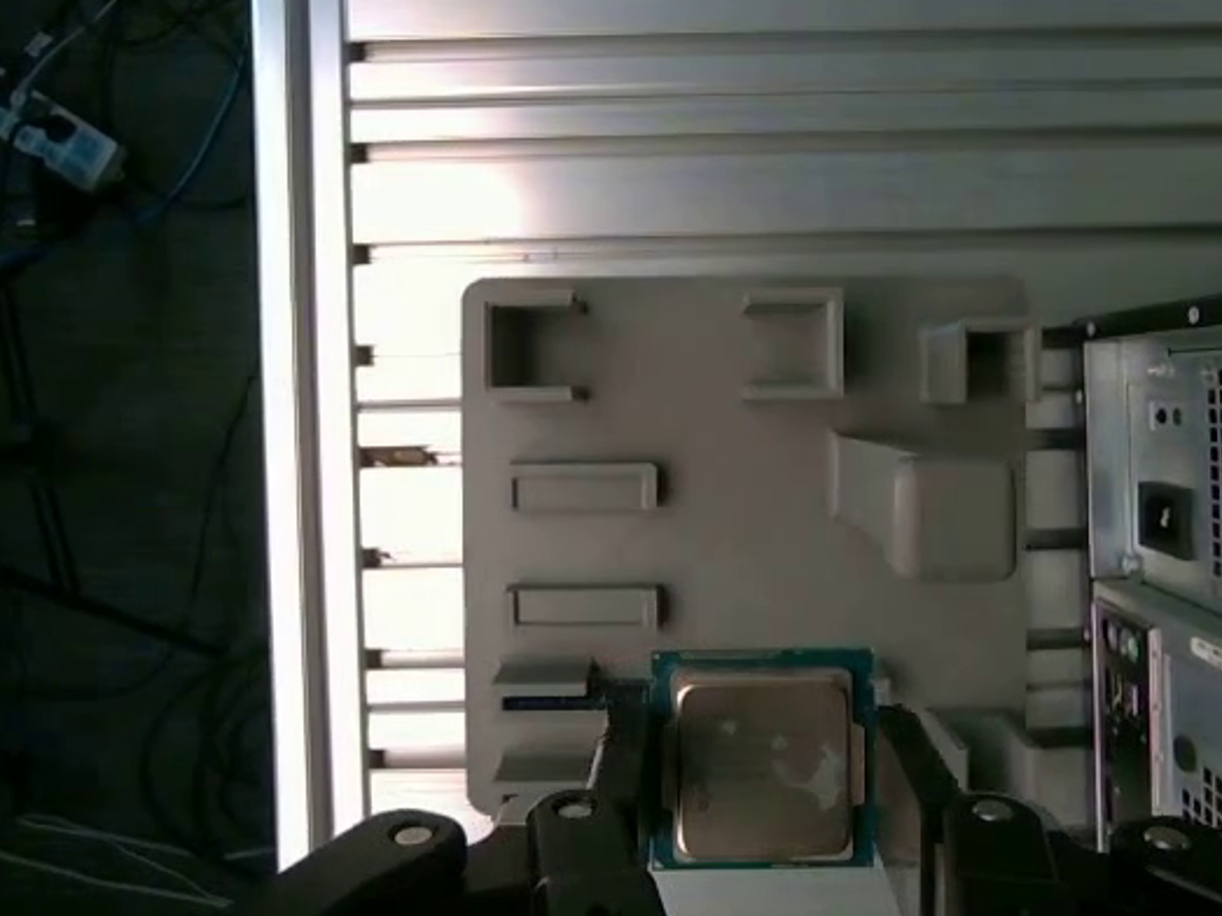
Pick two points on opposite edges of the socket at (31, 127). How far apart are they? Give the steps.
Real span ≈ 7.1 cm
Edge pixels: (18, 147), (49, 100)
Span in the image = √((49 - 18)² + (147 - 100)²) = 56 px
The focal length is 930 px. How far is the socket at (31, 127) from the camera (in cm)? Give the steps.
Depth = focal length · real span / span in the image = 930 · 7.1 / 56 = 117.9 cm
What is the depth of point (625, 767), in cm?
12.7
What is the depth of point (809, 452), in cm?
35.8
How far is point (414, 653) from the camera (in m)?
0.365
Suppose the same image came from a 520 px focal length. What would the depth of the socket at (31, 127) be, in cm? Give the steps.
Depth = focal length · real span / span in the image = 520 · 7.1 / 56 = 65.9 cm
